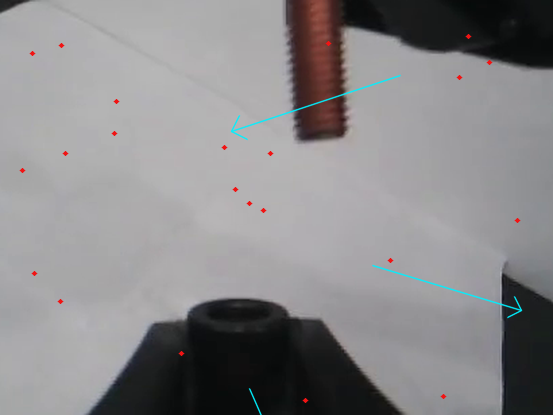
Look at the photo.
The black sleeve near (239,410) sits 0.10 metres from the camera.
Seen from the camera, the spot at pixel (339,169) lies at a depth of 0.73 metres.
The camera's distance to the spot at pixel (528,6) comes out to 0.13 metres.
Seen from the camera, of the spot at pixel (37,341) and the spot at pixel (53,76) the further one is the spot at pixel (53,76).
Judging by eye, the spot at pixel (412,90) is 0.66 metres from the camera.
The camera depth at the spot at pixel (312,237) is 0.62 metres.
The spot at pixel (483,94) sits 0.64 metres from the camera.
